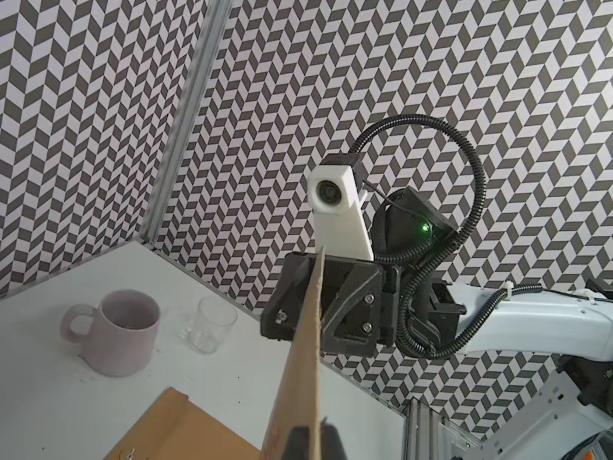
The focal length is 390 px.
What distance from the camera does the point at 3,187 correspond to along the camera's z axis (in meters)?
0.539

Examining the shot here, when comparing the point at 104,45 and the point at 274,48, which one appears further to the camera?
the point at 274,48

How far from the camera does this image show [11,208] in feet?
1.865

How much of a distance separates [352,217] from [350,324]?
79 millimetres

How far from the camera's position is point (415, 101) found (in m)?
0.724

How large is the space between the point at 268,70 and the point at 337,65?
138 mm

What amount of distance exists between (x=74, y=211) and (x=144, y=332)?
0.269m

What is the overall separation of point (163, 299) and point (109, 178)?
24.3cm

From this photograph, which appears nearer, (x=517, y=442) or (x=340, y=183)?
(x=340, y=183)

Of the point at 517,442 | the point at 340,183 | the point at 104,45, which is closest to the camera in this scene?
the point at 340,183

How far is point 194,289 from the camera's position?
2.743 ft

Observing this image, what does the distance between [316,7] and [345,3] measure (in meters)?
0.055

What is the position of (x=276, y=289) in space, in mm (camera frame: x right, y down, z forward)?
(-25, 45, 321)

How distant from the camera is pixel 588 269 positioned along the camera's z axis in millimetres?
729

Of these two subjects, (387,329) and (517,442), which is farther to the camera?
(517,442)

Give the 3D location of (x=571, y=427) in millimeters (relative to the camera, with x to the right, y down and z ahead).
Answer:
(295, 205, 458)

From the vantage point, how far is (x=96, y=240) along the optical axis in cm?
78.0

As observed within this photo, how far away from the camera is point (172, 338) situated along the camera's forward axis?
70.7 centimetres

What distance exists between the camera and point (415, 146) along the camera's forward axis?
2.443ft

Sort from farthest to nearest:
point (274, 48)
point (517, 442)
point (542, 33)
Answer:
point (274, 48) → point (542, 33) → point (517, 442)

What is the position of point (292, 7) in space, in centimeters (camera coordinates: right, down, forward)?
(-2.6, -40.0, 73.1)

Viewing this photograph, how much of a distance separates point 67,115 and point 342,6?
0.505 metres

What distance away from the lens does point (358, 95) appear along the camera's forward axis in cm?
74.5
